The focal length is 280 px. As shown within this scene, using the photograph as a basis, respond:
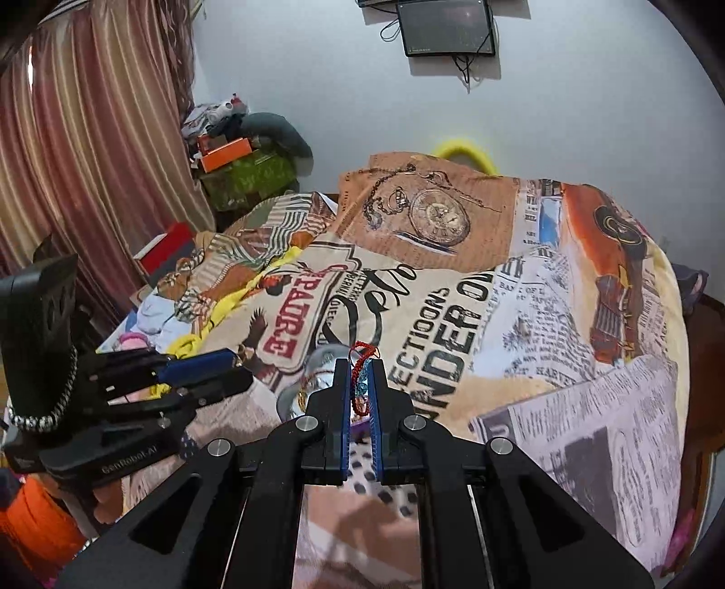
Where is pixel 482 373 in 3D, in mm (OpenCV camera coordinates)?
(128, 73, 250)

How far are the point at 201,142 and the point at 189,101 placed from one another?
588 mm

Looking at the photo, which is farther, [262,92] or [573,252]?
[262,92]

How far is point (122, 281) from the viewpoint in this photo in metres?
1.216

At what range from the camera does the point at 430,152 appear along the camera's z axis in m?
1.218

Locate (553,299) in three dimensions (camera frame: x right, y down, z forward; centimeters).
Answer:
(24.8, 0.0, 28.4)

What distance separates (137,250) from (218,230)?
58.7cm

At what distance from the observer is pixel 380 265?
49.2 centimetres

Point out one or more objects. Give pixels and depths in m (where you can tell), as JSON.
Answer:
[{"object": "dark screen", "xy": [446, 27]}, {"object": "tin", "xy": [312, 375], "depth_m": 0.268}]

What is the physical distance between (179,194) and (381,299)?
1692mm

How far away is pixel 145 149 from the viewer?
1.157 m

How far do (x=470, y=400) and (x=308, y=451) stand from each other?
202 millimetres

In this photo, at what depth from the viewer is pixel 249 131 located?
4.092 ft

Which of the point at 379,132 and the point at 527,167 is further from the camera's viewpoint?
the point at 379,132

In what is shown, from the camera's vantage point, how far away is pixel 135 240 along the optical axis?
1278 mm

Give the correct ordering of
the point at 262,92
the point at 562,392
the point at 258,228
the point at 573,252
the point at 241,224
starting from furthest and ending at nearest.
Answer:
1. the point at 262,92
2. the point at 241,224
3. the point at 258,228
4. the point at 573,252
5. the point at 562,392

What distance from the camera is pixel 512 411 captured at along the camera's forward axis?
0.632ft

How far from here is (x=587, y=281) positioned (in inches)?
12.68
